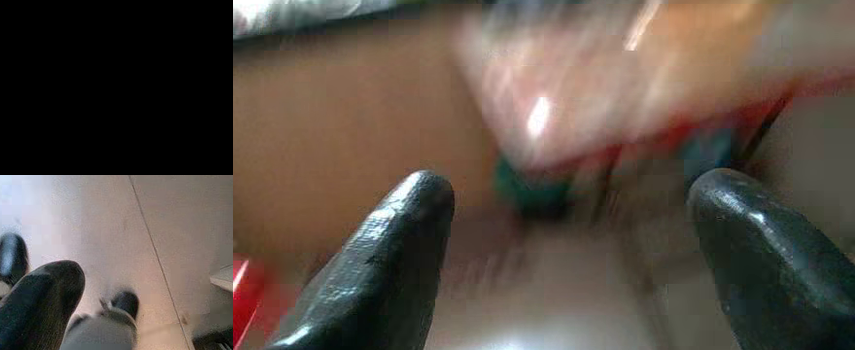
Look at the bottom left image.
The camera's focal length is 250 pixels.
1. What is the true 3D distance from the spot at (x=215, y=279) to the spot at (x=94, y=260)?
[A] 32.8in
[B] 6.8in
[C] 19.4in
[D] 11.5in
D
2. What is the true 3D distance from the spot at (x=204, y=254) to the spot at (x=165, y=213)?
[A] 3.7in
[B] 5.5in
B
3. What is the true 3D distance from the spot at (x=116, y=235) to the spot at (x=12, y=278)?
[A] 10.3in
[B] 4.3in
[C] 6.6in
A
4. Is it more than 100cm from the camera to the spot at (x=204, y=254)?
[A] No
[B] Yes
A
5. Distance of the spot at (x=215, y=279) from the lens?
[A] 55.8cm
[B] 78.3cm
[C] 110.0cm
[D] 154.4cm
A
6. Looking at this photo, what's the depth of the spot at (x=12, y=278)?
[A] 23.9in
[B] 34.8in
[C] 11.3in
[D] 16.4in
A
